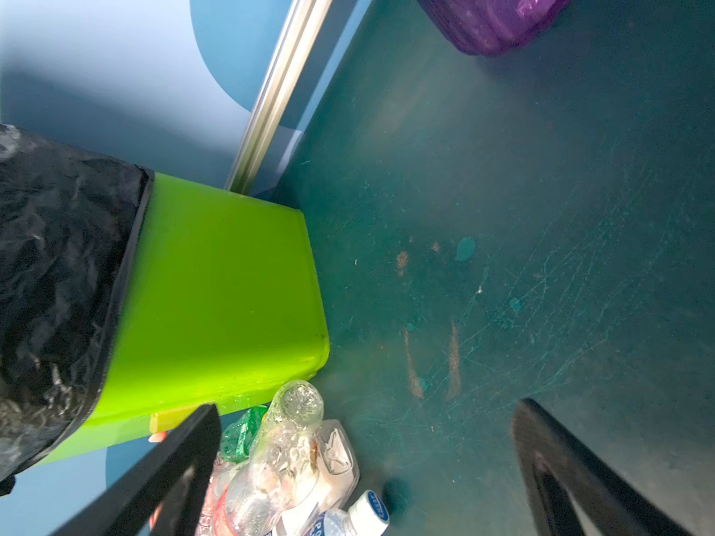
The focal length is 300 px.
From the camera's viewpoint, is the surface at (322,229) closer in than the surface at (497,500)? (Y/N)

N

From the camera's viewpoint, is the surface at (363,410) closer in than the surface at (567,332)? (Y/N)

N

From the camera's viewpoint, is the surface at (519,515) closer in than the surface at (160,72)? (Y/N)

Y

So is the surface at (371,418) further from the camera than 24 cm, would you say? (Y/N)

Y

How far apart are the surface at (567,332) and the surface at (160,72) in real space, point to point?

Approximately 47.9 cm.

